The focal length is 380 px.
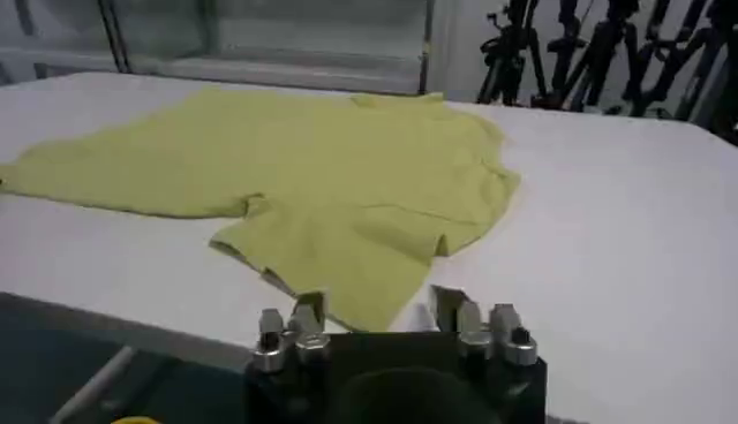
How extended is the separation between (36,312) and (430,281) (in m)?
0.261

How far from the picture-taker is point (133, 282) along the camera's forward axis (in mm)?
256

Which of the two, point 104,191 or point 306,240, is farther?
point 104,191

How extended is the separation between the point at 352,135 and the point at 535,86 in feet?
3.725

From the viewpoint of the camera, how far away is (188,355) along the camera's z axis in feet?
0.751

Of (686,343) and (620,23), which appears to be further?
(620,23)

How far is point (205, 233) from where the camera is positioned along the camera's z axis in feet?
1.015

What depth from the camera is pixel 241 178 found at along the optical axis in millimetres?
387

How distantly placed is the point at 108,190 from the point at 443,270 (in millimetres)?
319

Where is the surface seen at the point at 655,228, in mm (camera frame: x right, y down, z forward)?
(250, 8, 336)

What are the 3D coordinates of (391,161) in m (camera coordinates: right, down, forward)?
(0.020, -0.065, 0.433)

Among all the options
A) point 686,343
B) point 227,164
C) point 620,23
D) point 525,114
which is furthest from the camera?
point 620,23

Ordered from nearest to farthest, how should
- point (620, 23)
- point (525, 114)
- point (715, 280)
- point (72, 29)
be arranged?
point (715, 280), point (525, 114), point (620, 23), point (72, 29)

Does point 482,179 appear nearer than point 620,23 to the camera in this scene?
Yes

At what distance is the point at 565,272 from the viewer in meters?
0.279

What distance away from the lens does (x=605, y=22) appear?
3.551ft

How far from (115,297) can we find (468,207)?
0.923 feet

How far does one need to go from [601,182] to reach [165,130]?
0.543 metres

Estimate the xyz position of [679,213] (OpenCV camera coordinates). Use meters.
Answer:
(0.294, -0.005, 0.362)

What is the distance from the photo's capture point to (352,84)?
3.744ft

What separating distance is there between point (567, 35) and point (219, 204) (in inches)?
44.15

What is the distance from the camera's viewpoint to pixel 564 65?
1108 millimetres

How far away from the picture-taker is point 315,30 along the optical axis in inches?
57.68
